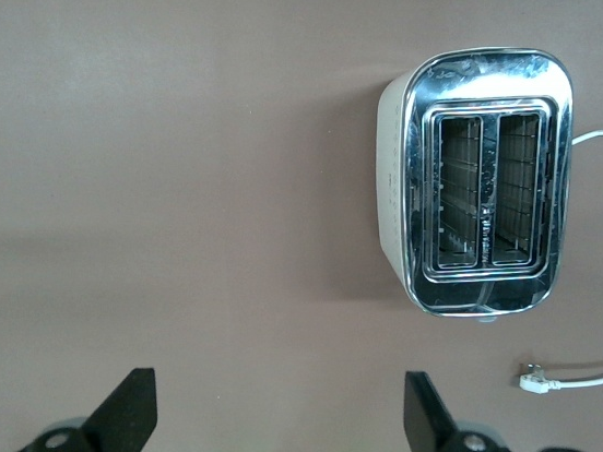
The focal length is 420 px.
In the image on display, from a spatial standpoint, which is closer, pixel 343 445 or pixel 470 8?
pixel 470 8

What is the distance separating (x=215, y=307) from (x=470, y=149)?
0.400 m

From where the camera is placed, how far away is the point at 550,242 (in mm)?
390

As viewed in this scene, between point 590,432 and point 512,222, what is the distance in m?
0.462

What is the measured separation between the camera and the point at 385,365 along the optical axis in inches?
24.55

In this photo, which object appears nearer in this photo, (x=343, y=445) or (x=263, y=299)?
(x=263, y=299)

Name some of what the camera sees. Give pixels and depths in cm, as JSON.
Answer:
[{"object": "toaster", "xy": [486, 192], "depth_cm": 38.1}]

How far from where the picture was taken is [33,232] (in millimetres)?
584

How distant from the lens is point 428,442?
11.6 centimetres

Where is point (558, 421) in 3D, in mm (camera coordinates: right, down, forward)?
(399, 305, 640)

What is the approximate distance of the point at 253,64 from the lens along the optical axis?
1.747 ft

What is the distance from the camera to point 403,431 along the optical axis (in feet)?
2.130

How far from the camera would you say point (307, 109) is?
1.782 feet

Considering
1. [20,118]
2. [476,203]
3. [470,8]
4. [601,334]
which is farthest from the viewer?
[601,334]

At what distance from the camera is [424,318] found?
1.986 ft

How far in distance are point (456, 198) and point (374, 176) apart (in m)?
0.144

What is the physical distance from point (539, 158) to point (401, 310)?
300 millimetres

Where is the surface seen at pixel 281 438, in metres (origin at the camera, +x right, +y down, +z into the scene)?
(-0.031, 0.331, 0.655)
